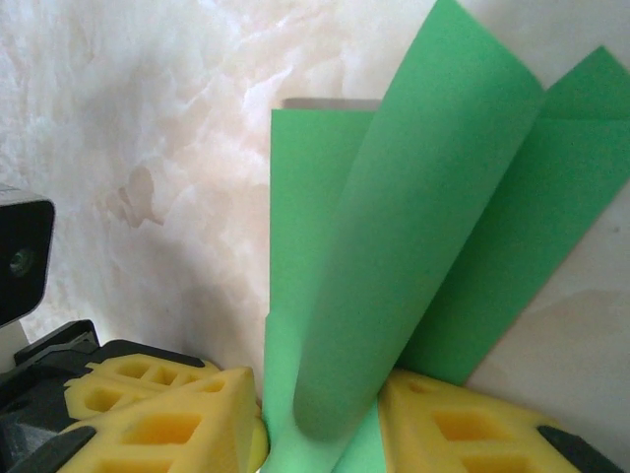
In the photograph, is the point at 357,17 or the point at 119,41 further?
the point at 119,41

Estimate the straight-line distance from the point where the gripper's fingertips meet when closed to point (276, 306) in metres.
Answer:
0.034

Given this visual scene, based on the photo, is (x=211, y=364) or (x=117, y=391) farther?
(x=211, y=364)

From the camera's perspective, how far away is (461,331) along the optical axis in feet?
0.264

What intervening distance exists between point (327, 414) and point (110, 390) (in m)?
0.077

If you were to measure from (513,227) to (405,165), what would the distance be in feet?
0.075

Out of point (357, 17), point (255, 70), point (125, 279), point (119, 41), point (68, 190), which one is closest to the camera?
point (357, 17)

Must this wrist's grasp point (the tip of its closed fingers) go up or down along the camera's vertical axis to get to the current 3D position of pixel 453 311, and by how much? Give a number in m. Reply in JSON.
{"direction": "up", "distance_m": 0.020}

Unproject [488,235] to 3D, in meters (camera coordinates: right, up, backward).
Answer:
(0.033, 0.001, -0.073)

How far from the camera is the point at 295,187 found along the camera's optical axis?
0.105 m

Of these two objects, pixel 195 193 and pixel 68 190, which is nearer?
pixel 195 193

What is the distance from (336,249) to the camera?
0.082m

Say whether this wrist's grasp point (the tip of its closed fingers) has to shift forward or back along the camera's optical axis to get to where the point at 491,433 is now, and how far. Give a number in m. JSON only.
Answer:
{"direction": "back", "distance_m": 0.025}

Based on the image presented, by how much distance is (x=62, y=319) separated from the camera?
31.7 centimetres

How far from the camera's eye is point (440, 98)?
0.063m

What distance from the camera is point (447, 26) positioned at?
0.068 meters

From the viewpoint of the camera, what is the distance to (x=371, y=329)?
0.079 metres

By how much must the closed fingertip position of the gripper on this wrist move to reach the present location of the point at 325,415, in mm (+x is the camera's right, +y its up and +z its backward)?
(2, -7, 0)

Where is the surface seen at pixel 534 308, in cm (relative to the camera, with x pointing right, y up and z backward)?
(4.0, -1.3, -7.1)

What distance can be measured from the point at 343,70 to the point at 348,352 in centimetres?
6.4

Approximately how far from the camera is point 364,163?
7.4 cm

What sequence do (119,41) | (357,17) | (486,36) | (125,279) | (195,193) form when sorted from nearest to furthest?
(486,36), (357,17), (195,193), (119,41), (125,279)

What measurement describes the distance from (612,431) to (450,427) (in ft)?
0.086

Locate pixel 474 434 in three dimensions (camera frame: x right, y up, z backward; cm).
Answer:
(3.0, -3.6, -7.2)

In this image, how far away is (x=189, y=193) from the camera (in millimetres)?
146

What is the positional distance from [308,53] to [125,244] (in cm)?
14.7
